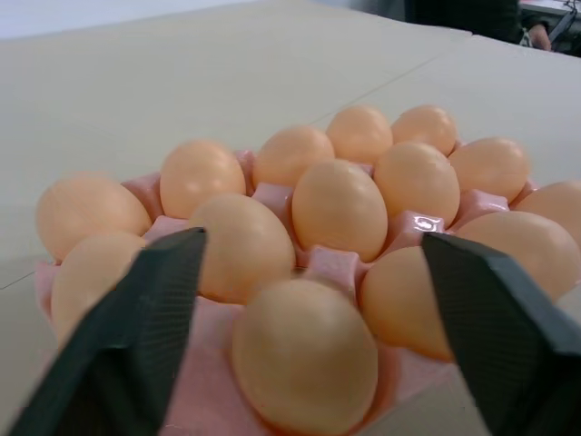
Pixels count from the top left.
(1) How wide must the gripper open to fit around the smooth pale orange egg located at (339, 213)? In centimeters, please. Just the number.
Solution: 3.8
